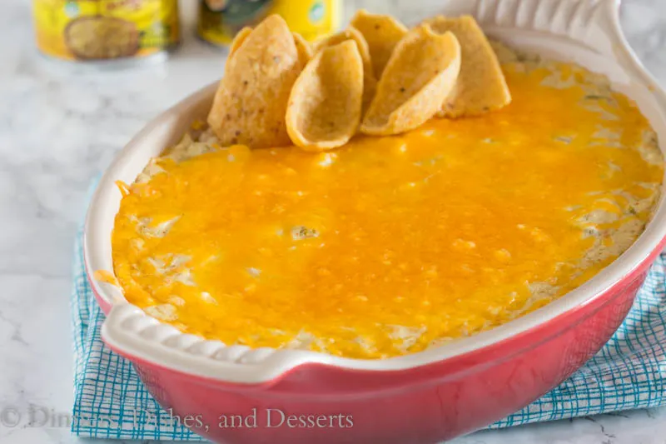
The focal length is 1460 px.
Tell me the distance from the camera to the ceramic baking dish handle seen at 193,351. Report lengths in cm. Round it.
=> 42 centimetres
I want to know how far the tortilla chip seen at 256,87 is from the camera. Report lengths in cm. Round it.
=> 54 centimetres
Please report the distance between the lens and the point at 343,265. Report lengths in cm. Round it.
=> 48 centimetres
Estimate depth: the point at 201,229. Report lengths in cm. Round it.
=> 50 centimetres
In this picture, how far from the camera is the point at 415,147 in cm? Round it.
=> 55 centimetres
